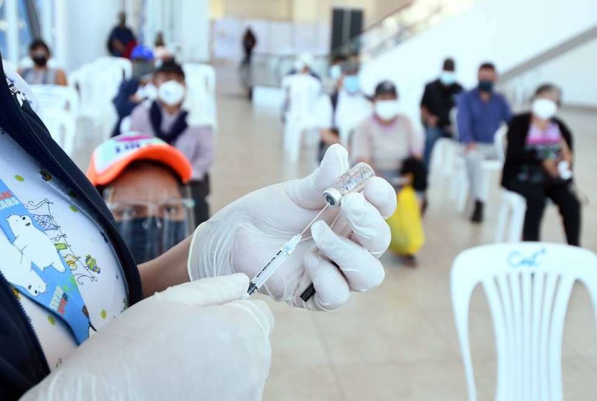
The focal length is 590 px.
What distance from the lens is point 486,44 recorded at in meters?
6.57

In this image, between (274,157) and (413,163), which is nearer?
(413,163)

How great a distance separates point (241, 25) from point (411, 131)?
1452 cm

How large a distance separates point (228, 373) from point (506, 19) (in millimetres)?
6528

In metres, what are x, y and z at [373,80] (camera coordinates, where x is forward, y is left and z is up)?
(8.24, -1.06, 1.69)

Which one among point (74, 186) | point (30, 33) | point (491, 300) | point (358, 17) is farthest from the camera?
point (358, 17)

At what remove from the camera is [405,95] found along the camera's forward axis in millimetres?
7051

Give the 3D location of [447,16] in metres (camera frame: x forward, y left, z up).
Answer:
(7.00, -1.78, 2.20)

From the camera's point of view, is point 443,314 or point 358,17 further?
point 358,17

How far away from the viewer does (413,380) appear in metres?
2.20

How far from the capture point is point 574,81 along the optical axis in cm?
1254

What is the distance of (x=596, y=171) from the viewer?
6.19 m

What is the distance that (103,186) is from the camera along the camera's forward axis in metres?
1.68

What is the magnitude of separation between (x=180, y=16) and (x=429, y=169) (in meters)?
9.85

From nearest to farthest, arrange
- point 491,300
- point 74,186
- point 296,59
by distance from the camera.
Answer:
point 74,186 → point 491,300 → point 296,59

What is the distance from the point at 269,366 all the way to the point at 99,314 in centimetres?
21

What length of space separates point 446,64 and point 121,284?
191 inches

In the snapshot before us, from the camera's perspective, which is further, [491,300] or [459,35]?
[459,35]

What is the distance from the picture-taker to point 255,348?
0.59 meters

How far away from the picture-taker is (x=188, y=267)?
35.1 inches

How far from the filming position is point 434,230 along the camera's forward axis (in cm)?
402

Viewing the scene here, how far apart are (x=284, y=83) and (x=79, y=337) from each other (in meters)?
6.49

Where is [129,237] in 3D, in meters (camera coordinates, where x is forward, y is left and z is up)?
(1.67, 0.48, -0.10)
